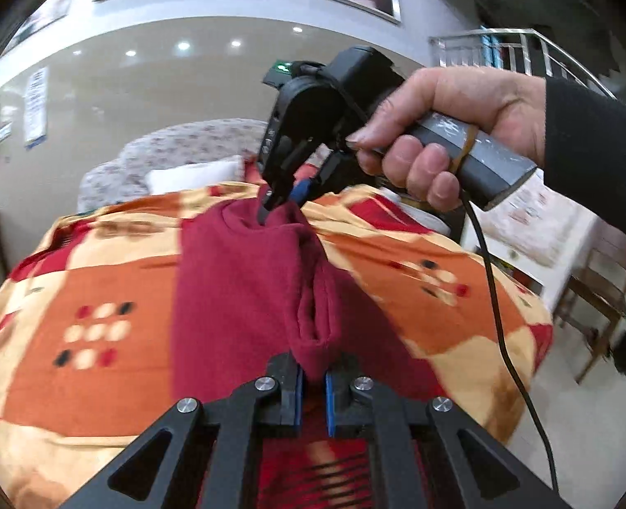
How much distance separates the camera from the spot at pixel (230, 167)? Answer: 99.2 cm, roughly.
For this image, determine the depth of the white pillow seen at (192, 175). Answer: Close to 91.9 cm.
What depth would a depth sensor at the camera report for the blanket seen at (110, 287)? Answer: The blanket seen at (110, 287) sits about 31.4 cm away.
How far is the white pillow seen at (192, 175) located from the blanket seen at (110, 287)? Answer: My estimate is 72.9 cm.
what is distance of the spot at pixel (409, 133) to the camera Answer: It's 13.1 cm away.
